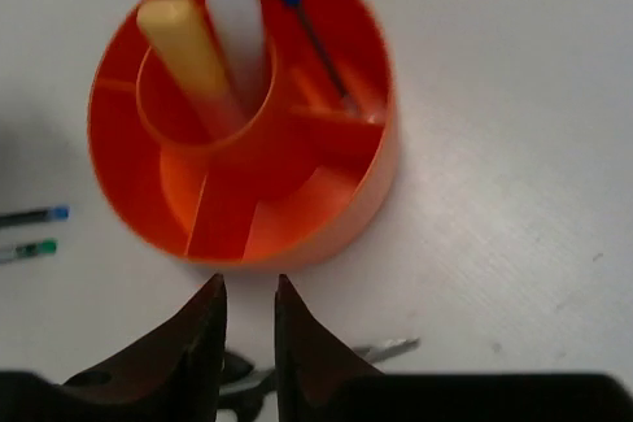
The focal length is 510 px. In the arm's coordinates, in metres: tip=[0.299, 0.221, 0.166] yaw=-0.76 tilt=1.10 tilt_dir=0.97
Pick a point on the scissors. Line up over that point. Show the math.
Scissors: at (247, 384)
Where the gripper would land: (341, 305)
Gap right in the image ≈ -0.056 m
Gap up in the image ≈ -0.045 m
Image right, in the arm's axes = (cos(yaw), sin(yaw)) = (cos(-0.76), sin(-0.76)) = (0.725, -0.689)
Image up, in the arm's axes = (-sin(yaw), cos(yaw)) = (0.689, 0.725)
Move = gap right × image right + gap up × image up = -0.056 × (0.725, -0.689) + (-0.045) × (0.689, 0.725) = (-0.072, 0.006) m
Goal = tip + move = (0.299, 0.221) + (-0.072, 0.006) = (0.227, 0.227) m
Length of the move = √((-0.072)² + 0.006²) = 0.072 m
Lined up already (within 0.02 m)? 0.072 ≥ 0.02, so no
